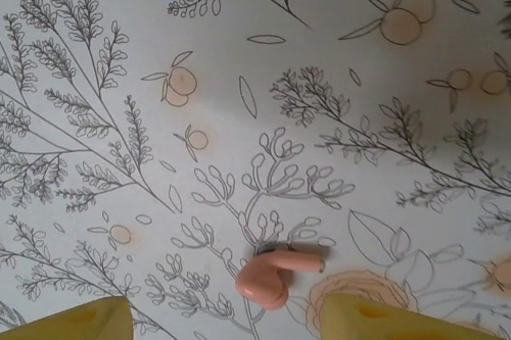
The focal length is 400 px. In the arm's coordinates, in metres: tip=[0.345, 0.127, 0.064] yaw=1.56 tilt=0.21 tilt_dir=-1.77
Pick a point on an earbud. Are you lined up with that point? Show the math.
Earbud: at (261, 283)
Going straight down, the gripper lands at: (255, 203)
Offset right in the image ~ 0.003 m
Offset up in the image ~ -0.026 m
Image right, in the arm's axes = (cos(yaw), sin(yaw)) = (cos(1.56), sin(1.56)) = (0.011, 1.000)
Image up, in the arm's axes = (-sin(yaw), cos(yaw)) = (-1.000, 0.011)
Move = offset right * image right + offset up * image up = 0.003 * (0.011, 1.000) + (-0.026) * (-1.000, 0.011) = (0.026, 0.003) m
Target = tip + move = (0.345, 0.127) + (0.026, 0.003) = (0.371, 0.130) m
Length of the move = sqrt(0.026**2 + 0.003**2) = 0.026 m
Lined up (within 0.02 m)? 0.026 >= 0.02, so no
